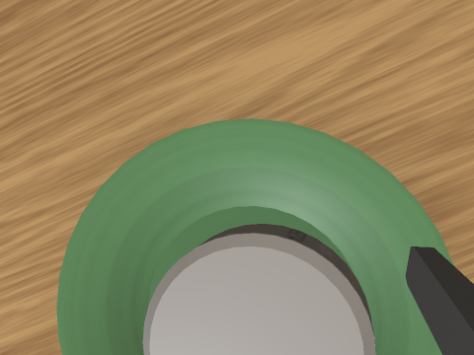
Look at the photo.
If I wanted my jaws lined up with the plate at (230,193), how far would I slide sideways? Roughly is fine. Don't use digits.
nineteen millimetres right

Up or down relative to the camera picture to get the arm pointing at the can at (259,299)?
down

Sighting down the gripper, is the spot at pixel (120,237) within 43 millimetres of that line?
no

